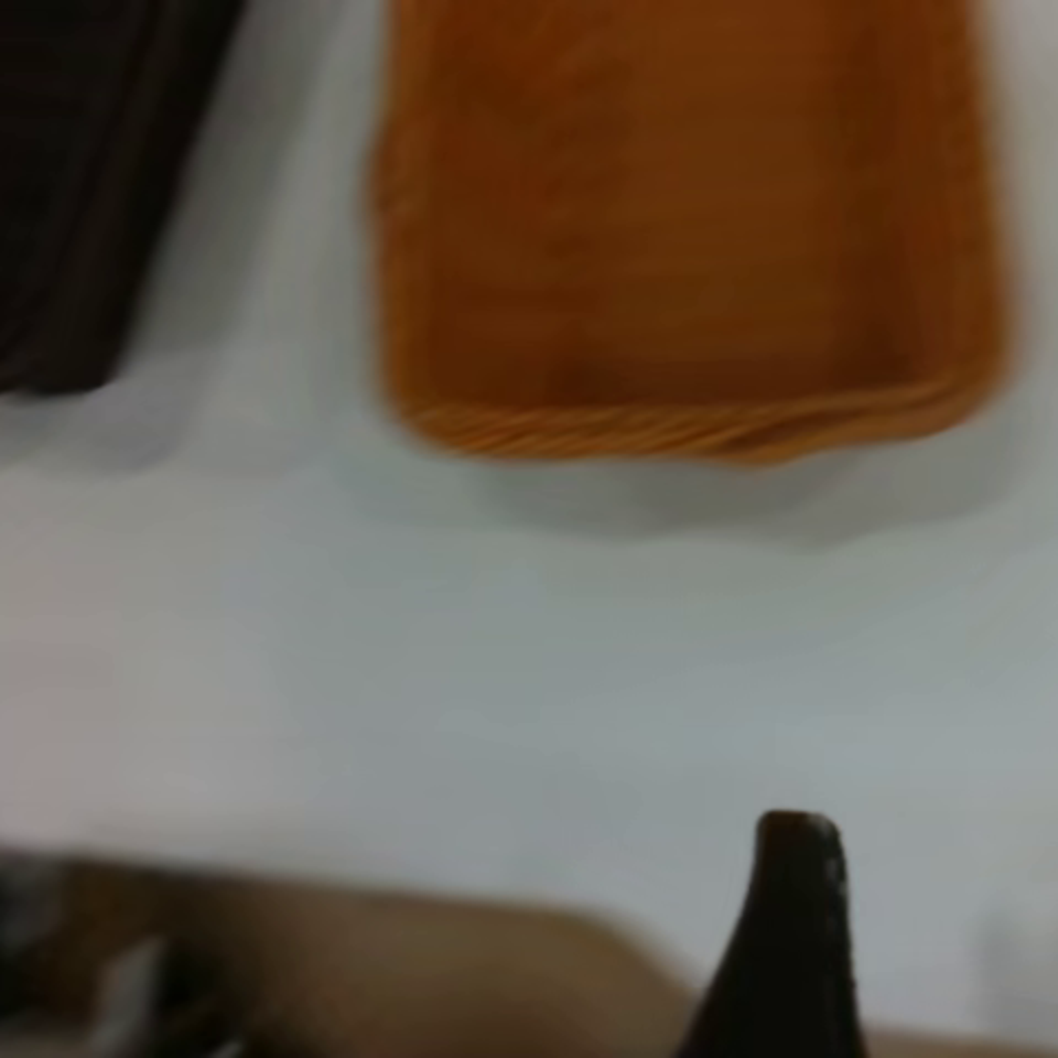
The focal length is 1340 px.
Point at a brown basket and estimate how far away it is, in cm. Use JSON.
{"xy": [684, 221], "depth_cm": 50.8}
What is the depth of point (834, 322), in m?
0.48
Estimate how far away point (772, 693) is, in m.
0.46
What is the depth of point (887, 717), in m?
0.45
